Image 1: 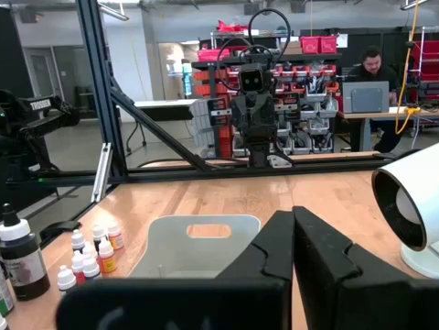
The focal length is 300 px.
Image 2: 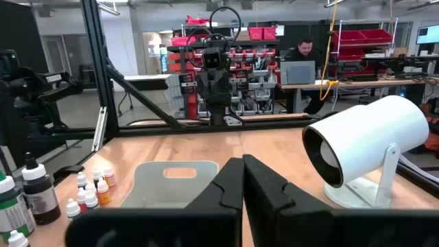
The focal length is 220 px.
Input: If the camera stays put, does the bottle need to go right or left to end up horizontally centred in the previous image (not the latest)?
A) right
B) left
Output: A
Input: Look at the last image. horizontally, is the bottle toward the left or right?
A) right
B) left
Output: B
